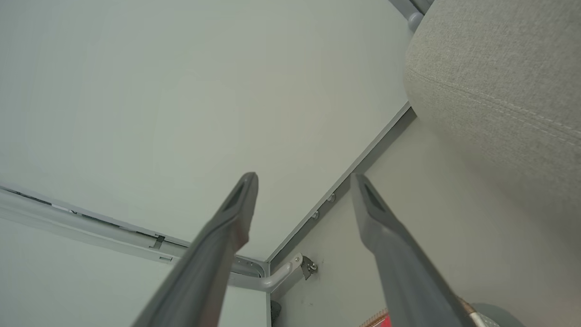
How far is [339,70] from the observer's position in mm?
593

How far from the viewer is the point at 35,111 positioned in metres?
0.556

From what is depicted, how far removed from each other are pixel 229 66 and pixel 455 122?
1.593ft

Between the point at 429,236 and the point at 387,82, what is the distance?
39.9cm

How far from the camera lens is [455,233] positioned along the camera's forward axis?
48.1 cm

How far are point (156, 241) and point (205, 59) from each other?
2.057 feet

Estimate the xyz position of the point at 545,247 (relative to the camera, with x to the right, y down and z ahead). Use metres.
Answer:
(0.413, 0.136, 0.352)

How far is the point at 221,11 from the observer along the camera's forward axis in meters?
0.499

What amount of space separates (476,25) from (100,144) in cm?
80.4

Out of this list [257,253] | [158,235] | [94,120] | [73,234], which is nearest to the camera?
[94,120]

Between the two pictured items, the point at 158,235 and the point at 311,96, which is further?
the point at 158,235

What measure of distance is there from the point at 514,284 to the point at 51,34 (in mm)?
1009

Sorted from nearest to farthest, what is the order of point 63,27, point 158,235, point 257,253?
point 63,27
point 158,235
point 257,253

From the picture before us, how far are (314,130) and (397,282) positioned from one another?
626mm

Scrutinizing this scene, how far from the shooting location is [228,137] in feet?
2.165

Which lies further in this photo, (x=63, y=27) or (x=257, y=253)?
(x=257, y=253)

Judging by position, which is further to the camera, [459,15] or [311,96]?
[311,96]

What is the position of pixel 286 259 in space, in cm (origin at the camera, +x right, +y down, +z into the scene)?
(-1.7, 40.0, 98.1)

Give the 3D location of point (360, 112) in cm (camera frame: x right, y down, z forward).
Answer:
(20.0, -14.4, 66.2)

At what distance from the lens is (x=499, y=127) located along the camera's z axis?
7.95 inches

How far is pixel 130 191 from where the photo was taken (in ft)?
2.341

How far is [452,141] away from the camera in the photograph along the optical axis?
30.6cm

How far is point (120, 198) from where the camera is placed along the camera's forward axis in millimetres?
722
